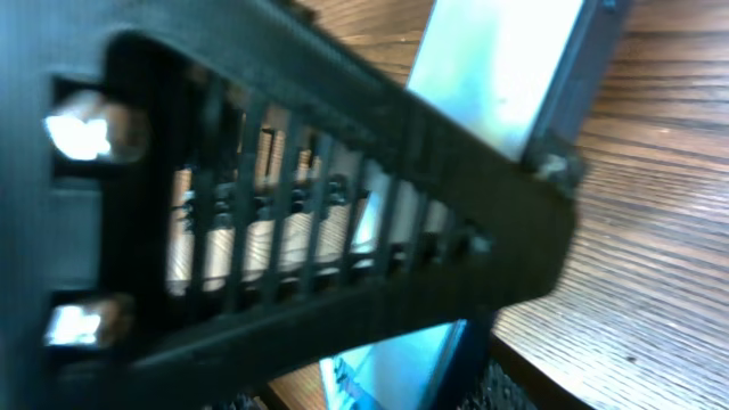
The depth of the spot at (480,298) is 2.2 in.
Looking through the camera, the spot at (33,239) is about 1.4 in away.
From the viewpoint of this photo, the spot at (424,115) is 1.7 in away.
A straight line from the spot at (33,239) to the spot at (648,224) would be 7.3 in long.
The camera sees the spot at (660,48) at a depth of 5.5 in.
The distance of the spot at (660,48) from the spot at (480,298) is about 5.8 in.
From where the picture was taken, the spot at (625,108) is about 5.9 in away.
